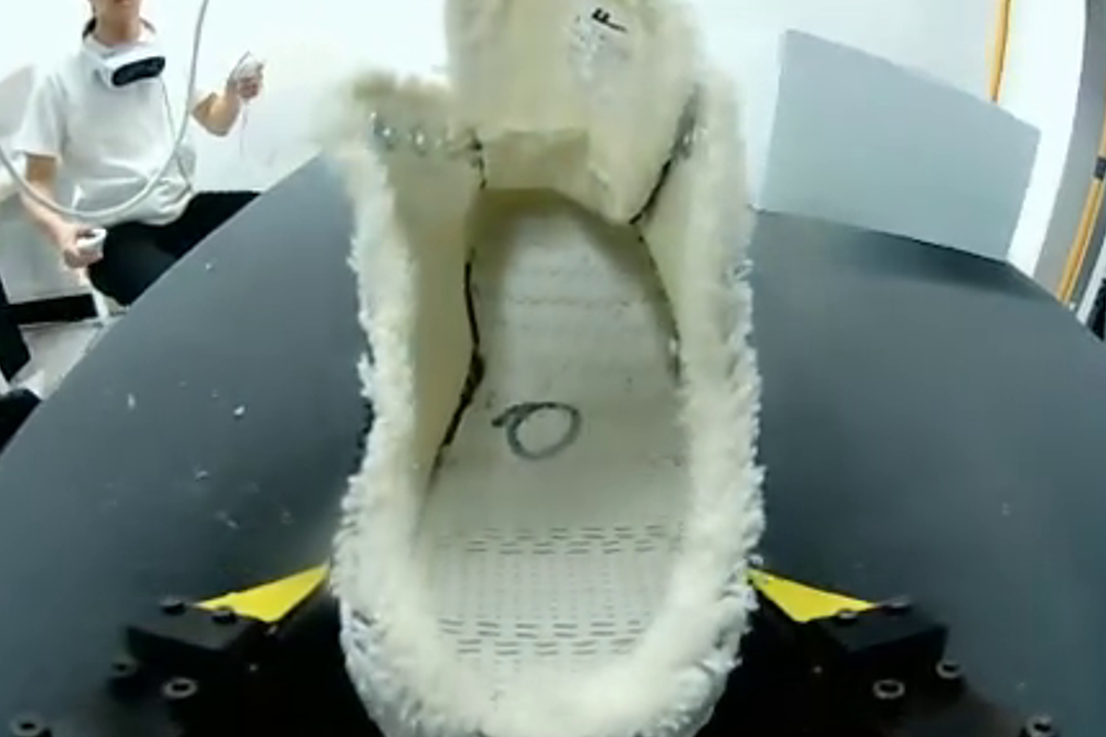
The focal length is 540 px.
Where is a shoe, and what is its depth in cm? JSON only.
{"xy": [545, 542], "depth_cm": 11.5}
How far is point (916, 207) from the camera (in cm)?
34.9
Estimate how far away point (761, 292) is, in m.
0.249
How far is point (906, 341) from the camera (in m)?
0.222
